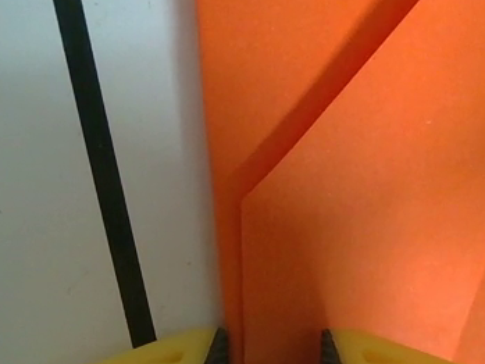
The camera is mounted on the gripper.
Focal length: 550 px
Along the gripper's pointing direction, would the orange sheet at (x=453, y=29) lie beyond a 9 mm advance? Reply YES or NO.
YES.
In the wrist cam view, is the orange sheet up or down from where the gripper points, and by how much? [mm] Digits only. Positive means down.
-50
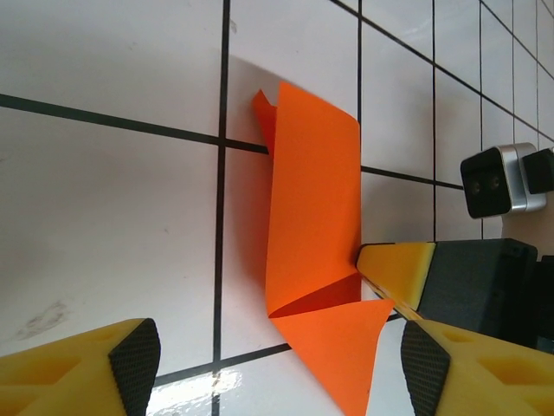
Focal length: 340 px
Along the gripper's pointing direction, would the orange sheet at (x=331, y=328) lie beyond a 40 mm advance? Reply YES or NO.
YES.
